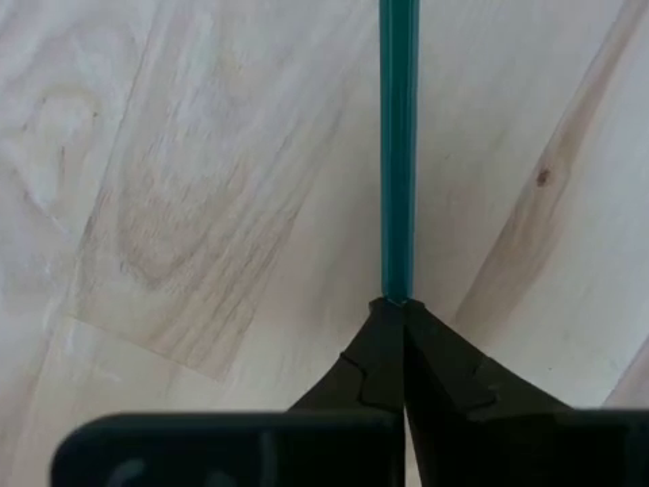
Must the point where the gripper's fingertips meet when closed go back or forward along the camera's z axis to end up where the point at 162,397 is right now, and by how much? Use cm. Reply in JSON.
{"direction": "forward", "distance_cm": 2.2}

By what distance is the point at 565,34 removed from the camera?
105 mm

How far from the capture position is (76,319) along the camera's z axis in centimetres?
12.8

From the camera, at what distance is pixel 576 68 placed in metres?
0.106

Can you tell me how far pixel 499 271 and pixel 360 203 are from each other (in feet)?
0.140

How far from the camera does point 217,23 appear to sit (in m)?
0.111

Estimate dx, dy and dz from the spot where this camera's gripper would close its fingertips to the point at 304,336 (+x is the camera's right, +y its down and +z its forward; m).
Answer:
(-0.025, 0.006, 0.016)

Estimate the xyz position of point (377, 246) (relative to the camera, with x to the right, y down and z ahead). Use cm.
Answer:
(1.5, 0.1, 11.8)

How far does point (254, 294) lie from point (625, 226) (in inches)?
4.06

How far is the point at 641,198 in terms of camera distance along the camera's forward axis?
0.362ft

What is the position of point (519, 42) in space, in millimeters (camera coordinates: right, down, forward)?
(49, -50, 106)

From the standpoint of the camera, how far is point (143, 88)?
115 millimetres

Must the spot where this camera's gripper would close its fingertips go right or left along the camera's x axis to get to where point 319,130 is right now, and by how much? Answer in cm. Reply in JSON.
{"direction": "left", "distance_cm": 2.1}

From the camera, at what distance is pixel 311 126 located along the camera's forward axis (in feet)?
0.372

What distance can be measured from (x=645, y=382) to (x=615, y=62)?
0.090 meters

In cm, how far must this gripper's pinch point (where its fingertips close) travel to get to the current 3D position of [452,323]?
2.1

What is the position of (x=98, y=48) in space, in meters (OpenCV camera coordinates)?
(-0.056, -0.049, 0.114)

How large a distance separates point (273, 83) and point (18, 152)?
69 mm

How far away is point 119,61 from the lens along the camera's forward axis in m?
0.114

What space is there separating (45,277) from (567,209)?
14.4cm

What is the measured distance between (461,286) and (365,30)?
2.80 inches

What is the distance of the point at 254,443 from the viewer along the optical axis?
0.117 ft
